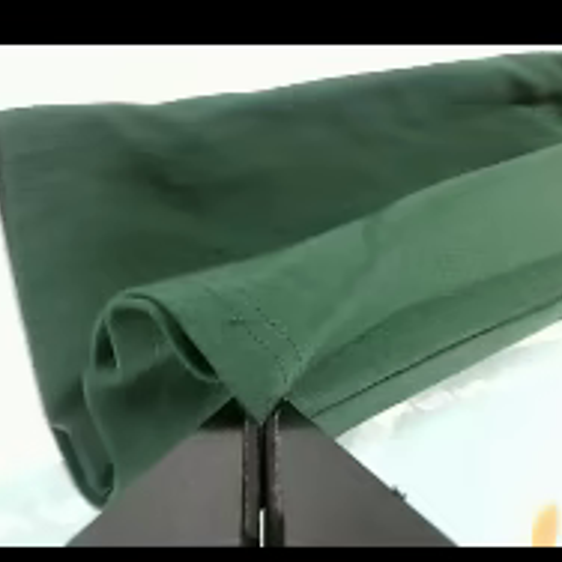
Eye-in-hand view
Please report the distance between the lens and point (1, 237).
=> 239mm
camera to point (4, 97) distance pls
=> 238mm
Work out how far point (46, 500) is from the camera's viewpoint.
=> 251mm
i need the depth for point (141, 70)
=> 269mm
Tell me how far into the scene point (545, 363) sits, measured from the camera.
=> 453mm
How much distance separates the camera from point (40, 446)?
=> 249mm
